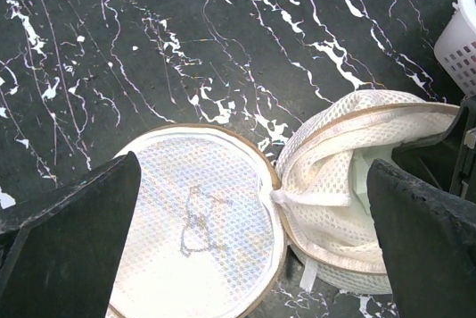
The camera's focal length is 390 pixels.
Looking down the gripper's axis, the fingertips are behind the lid @ (206, 244) by four centimetres.
To grasp the lid @ (206, 244), the jaws have to slide left.
